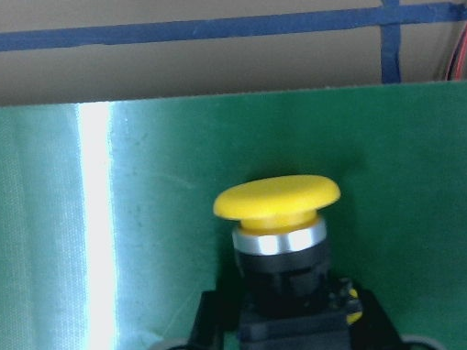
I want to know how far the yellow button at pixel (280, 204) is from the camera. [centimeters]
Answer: 13.1 cm
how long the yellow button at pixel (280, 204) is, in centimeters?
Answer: 4.1 cm
